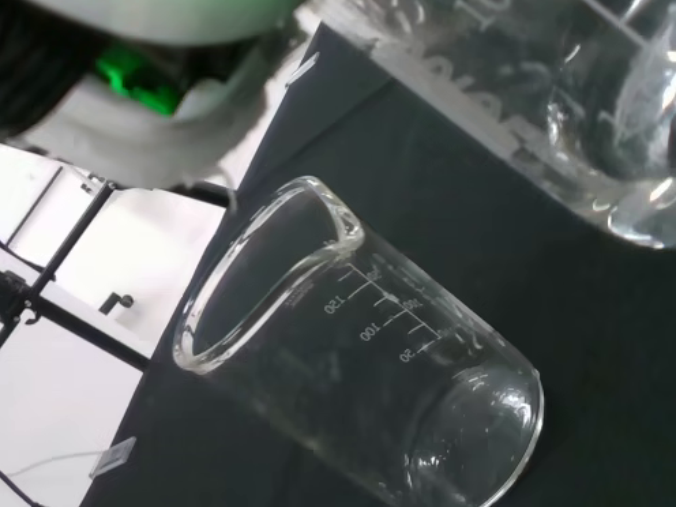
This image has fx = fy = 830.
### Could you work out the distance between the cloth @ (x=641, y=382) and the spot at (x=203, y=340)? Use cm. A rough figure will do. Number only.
13

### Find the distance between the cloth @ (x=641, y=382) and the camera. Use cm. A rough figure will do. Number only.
24

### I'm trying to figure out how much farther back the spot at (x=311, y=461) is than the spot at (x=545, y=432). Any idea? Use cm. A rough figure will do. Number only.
9

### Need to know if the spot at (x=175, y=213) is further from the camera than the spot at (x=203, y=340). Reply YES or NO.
YES.

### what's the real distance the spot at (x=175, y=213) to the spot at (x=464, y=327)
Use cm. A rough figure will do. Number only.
364

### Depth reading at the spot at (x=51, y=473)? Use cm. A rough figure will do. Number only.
151

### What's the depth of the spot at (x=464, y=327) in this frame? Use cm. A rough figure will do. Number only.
25

